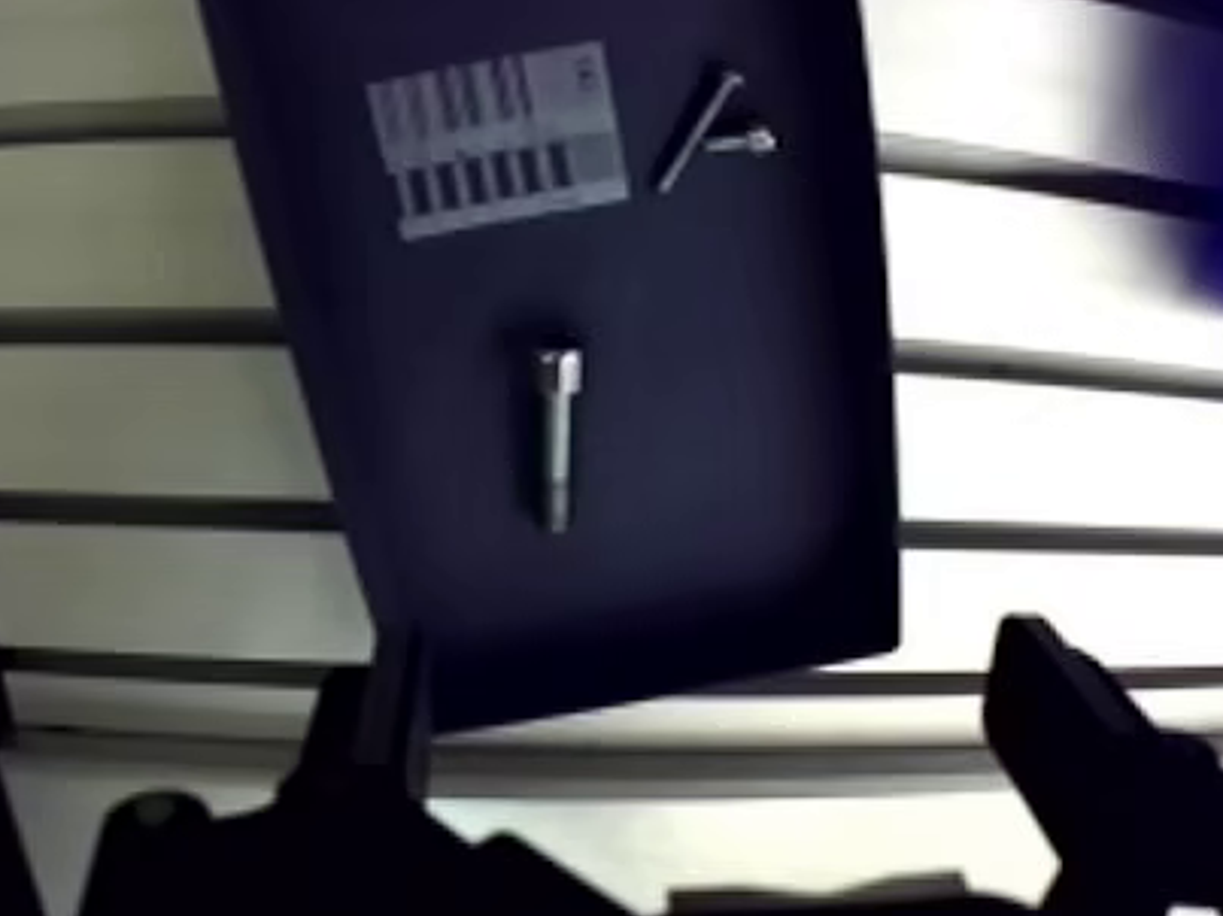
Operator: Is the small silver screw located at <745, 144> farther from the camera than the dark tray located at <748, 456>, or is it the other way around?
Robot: dark tray
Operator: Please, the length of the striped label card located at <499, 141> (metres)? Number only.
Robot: 0.051
